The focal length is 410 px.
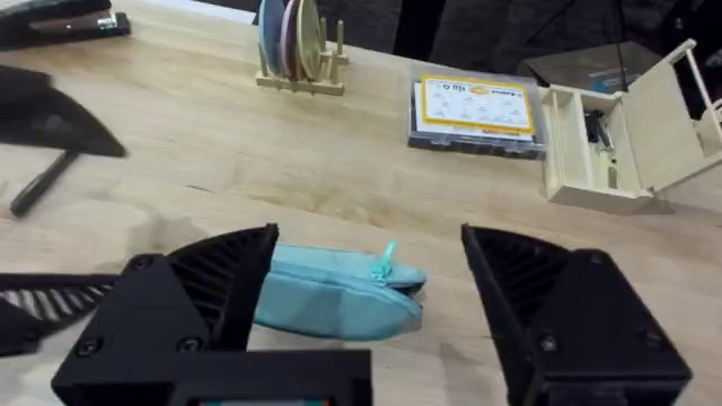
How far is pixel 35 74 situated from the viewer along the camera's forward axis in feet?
0.87

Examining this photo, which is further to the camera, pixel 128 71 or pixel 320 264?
pixel 128 71

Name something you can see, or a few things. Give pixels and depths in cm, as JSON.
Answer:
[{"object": "thin dark pen", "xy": [44, 183], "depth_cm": 48.9}, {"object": "bag", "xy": [328, 294], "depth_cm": 38.2}, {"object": "table", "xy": [283, 169], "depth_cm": 54.1}, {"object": "open cream box", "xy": [621, 140], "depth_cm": 59.3}, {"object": "black stapler", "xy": [62, 21], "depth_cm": 59.9}]

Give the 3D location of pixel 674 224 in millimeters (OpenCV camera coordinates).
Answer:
(423, 38, 565)

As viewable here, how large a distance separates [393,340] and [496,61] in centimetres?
189.3

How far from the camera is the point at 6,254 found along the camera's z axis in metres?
0.45

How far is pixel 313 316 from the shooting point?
1.313 feet

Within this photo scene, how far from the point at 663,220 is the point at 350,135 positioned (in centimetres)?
44.9

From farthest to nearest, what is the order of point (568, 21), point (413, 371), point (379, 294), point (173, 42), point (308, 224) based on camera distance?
point (568, 21) > point (173, 42) > point (308, 224) > point (413, 371) > point (379, 294)

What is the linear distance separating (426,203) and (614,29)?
2370mm

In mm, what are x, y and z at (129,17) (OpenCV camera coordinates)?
(-377, -287, 657)

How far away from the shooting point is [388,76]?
65.2 centimetres

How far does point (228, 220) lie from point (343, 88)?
257 mm

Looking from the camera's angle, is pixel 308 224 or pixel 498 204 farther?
pixel 498 204

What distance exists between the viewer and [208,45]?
2.117ft

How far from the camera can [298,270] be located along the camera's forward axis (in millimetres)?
385

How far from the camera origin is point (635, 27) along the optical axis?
2.31 m

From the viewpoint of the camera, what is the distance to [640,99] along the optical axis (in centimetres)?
57.7
